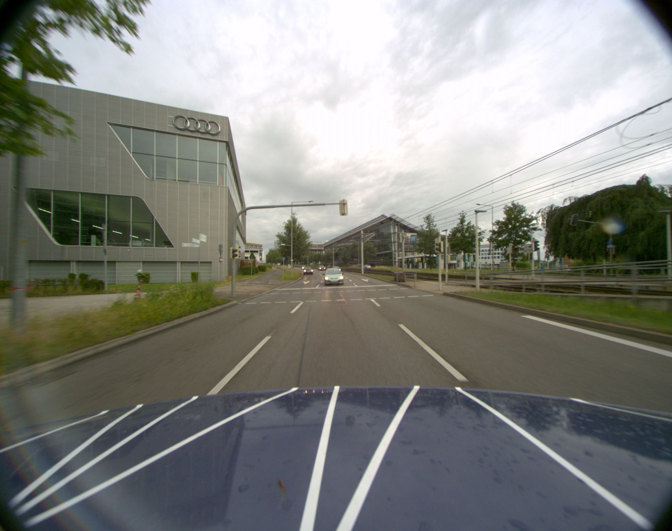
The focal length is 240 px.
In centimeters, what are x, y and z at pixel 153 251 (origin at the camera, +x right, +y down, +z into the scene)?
(-2389, -222, 3072)

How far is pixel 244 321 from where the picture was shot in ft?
25.9

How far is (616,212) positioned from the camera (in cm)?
2522

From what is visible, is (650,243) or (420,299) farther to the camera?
(650,243)

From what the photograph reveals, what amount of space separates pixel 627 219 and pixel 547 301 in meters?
28.2

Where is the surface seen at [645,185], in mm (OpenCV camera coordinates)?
(31606, -8442, 24211)

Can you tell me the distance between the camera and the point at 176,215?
31593 millimetres

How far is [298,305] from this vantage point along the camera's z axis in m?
10.9

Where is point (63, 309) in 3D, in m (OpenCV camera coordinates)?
(-10.84, 1.64, 9.35)

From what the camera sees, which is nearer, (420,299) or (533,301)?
(533,301)

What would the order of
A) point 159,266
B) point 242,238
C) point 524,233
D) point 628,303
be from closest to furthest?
point 628,303, point 159,266, point 524,233, point 242,238

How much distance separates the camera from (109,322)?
6.18 m

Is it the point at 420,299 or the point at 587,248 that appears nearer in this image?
the point at 420,299

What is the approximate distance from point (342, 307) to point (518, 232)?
35.6 metres

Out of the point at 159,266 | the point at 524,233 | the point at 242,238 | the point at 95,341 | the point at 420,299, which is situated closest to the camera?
the point at 95,341

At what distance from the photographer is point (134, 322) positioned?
649cm

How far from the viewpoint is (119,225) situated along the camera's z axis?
5384 centimetres

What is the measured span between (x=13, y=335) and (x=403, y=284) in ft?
61.3

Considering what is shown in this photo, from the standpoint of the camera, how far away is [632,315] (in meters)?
5.43

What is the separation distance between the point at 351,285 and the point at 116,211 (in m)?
62.8

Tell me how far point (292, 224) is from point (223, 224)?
31.6 feet

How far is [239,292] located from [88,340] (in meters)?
11.1

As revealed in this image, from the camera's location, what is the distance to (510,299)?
28.3 feet
